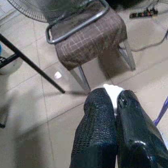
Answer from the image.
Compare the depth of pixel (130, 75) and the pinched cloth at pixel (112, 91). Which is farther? pixel (130, 75)
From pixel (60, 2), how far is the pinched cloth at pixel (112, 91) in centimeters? 92.3 centimetres
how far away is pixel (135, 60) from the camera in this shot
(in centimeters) 117.6 centimetres
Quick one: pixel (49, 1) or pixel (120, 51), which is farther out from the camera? pixel (120, 51)
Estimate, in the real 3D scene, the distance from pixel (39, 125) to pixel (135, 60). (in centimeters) 85.4 centimetres
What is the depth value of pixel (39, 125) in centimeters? 124.1 centimetres
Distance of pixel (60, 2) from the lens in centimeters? 88.6 centimetres
